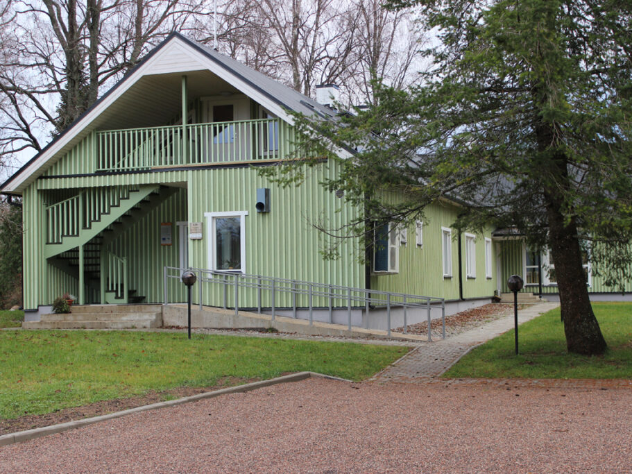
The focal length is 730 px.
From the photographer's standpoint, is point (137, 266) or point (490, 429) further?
point (137, 266)

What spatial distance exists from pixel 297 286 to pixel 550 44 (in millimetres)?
9992

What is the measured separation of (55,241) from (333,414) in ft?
44.2

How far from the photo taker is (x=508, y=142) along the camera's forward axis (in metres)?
10.5

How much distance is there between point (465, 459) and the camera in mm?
6298

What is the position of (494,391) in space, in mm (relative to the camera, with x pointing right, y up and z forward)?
(2503, -2153, 10246)

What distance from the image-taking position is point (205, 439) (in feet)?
23.6

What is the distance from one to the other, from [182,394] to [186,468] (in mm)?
3377

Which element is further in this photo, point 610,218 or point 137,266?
point 137,266

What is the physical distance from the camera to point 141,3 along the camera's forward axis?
28.7 meters

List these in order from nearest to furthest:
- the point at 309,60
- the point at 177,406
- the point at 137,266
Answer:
the point at 177,406 → the point at 137,266 → the point at 309,60

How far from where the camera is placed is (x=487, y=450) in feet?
21.7

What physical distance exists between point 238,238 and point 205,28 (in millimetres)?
14027

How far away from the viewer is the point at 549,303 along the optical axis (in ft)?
88.9

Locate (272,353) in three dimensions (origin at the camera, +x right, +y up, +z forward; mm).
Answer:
(-769, -2053, 12936)

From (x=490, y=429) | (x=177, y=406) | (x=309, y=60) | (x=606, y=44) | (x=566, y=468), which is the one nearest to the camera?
(x=566, y=468)

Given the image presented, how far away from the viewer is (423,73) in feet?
39.7

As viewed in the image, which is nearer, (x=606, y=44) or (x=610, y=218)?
(x=610, y=218)

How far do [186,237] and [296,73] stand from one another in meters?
15.2

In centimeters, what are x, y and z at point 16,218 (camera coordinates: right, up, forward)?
(-939, 57, 2309)

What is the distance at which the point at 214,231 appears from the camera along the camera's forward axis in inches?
729

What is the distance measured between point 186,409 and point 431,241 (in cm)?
1532

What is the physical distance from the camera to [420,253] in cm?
2173
